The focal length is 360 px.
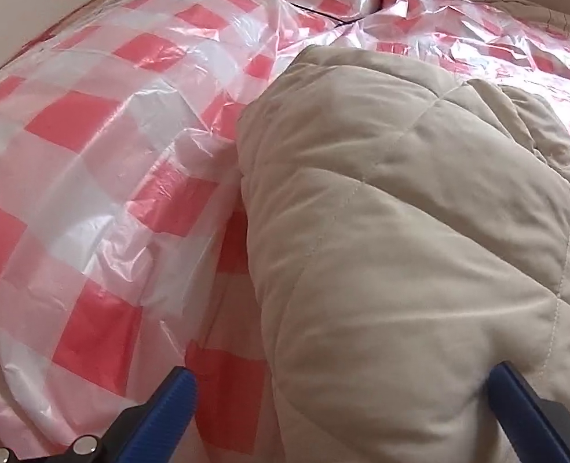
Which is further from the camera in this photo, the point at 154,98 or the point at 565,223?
the point at 154,98

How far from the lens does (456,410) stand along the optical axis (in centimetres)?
9.6

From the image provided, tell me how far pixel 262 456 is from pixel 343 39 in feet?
1.89

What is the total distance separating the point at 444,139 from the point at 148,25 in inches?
12.98

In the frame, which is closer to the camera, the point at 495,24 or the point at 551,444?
the point at 551,444

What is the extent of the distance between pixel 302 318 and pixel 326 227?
0.130 ft

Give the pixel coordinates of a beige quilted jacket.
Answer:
(399, 252)

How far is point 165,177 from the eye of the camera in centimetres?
27.2

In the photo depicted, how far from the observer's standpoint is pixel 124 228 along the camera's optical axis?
23.7cm

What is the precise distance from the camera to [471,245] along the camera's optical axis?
0.13 meters

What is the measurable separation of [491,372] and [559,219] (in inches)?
3.94

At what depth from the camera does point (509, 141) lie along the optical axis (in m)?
0.17

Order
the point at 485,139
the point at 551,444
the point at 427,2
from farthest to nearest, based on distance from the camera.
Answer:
the point at 427,2 > the point at 485,139 > the point at 551,444

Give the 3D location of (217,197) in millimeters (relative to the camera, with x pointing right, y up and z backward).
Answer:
(-52, 26, -273)

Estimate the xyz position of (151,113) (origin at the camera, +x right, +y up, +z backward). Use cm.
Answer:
(-11.3, 9.8, -27.2)

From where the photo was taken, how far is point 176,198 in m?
0.27

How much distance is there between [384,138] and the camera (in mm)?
165

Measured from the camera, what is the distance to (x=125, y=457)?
6.6 centimetres
